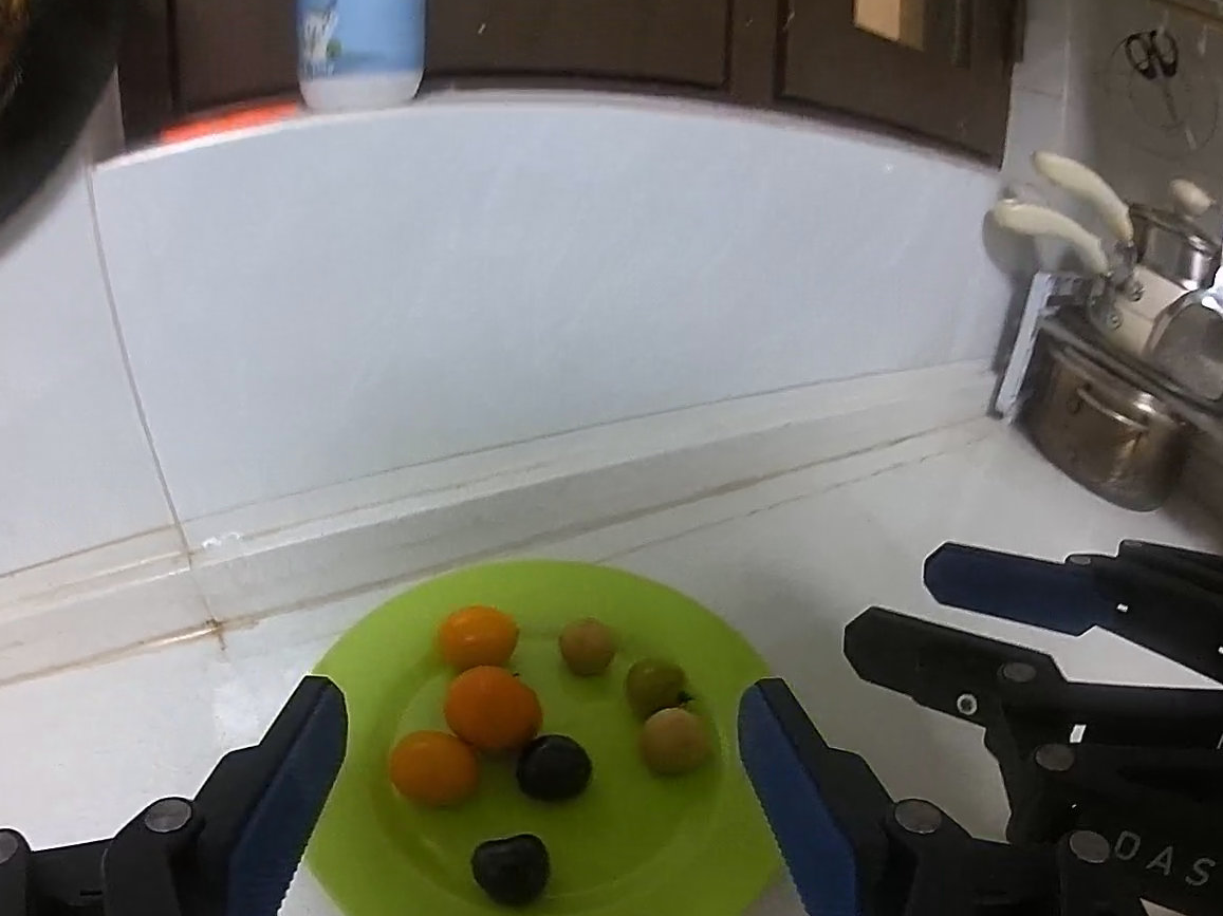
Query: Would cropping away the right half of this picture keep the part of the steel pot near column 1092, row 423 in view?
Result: no
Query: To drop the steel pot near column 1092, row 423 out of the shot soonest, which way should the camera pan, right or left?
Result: left
